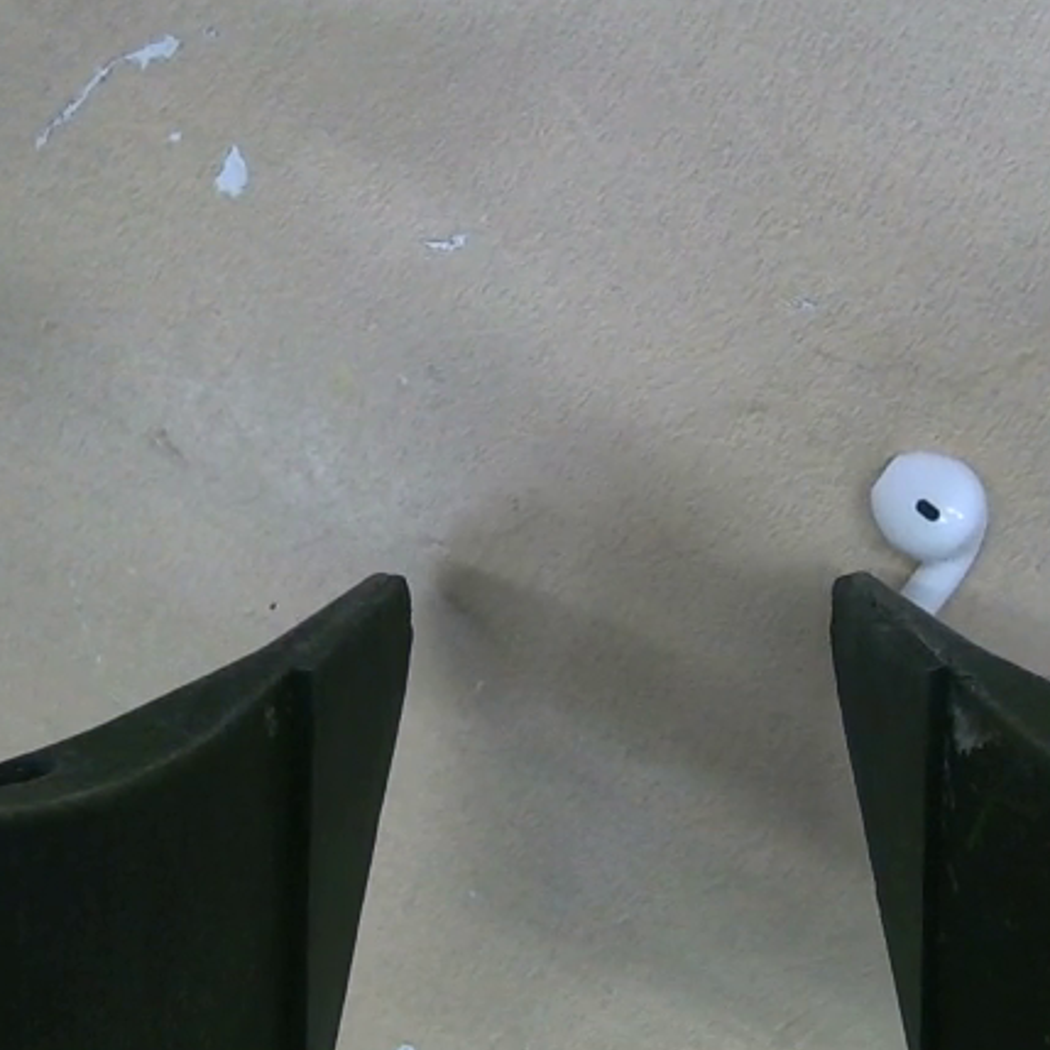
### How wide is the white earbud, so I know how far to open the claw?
roughly 14 mm

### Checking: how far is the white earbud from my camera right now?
roughly 140 mm

